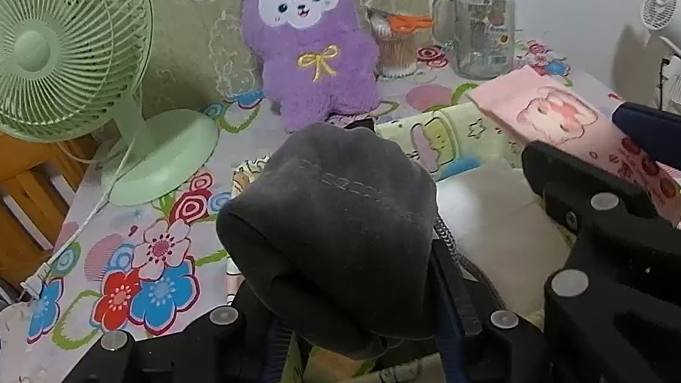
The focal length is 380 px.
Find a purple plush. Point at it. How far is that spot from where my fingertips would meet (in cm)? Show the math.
Where the fingertips would meet: at (358, 247), depth: about 13.1 cm
Purple plush: at (299, 21), depth: about 38.8 cm
Forward = object depth - fingertip depth = 38.8 - 13.1 = 25.7 cm
Right of the fingertips: about -6.4 cm
Down from the fingertips: about -17.4 cm
Distance = sqrt(forward^2 + right^2 + down^2) = sqrt(25.7^2 + (-6.4)^2 + (-17.4)^2) = 31.7 cm
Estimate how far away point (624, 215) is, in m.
0.067
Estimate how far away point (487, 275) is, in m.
0.152
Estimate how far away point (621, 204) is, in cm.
7.1
